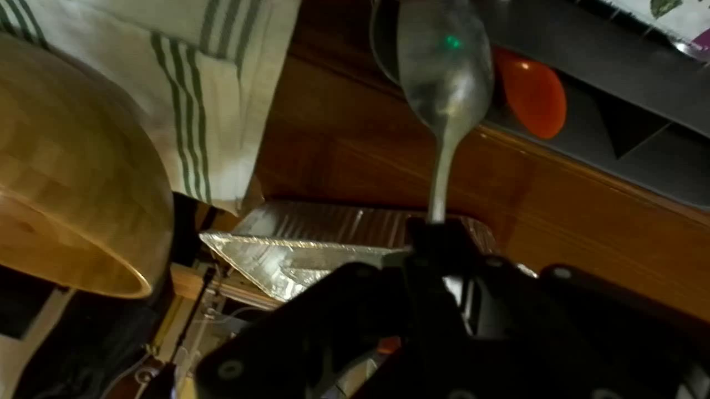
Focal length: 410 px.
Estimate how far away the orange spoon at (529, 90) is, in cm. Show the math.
Physical span: about 3.3 cm
Endpoints: (504, 98), (560, 81)
Span in the image = sqrt((560 - 504)^2 + (98 - 81)^2) = 59 px
Distance = focal length * physical span / span in the image = 410 * 3.3 / 59 = 22.9 cm
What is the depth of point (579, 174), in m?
0.314
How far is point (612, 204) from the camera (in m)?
0.336
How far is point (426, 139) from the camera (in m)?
0.317
